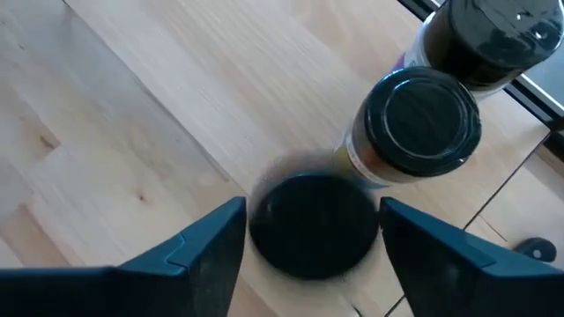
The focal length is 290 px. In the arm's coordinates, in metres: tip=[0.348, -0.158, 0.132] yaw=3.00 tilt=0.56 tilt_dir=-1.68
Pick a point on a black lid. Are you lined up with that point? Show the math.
Black lid: at (421, 115)
Where the gripper would land: (303, 213)
Offset right in the image ≈ 0.040 m
Offset up in the image ≈ 0.034 m
Image right, in the arm's axes = (cos(yaw), sin(yaw)) = (cos(3.00), sin(3.00)) = (-0.990, 0.141)
Image up, in the arm's axes = (-sin(yaw), cos(yaw)) = (-0.141, -0.990)
Move = offset right × image right + offset up × image up = 0.040 × (-0.990, 0.141) + 0.034 × (-0.141, -0.990) = (-0.044, -0.028) m
New position = tip + move = (0.348, -0.158) + (-0.044, -0.028) = (0.304, -0.186) m
Distance to move = √((-0.044)² + (-0.028)²) = 0.052 m
Lined up (within 0.02 m)? 0.052 ≥ 0.02, so no
